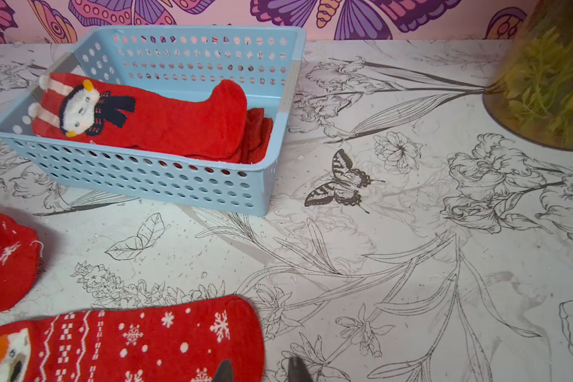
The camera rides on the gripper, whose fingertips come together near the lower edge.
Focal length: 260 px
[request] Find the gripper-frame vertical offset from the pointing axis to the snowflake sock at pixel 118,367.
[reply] 4.1 inches down
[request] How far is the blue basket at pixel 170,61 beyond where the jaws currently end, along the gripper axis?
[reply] 14.3 inches
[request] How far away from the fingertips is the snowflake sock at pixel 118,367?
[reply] 6.9 inches
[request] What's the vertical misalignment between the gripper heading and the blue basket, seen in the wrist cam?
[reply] 4.7 inches up
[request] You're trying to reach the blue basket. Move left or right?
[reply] left
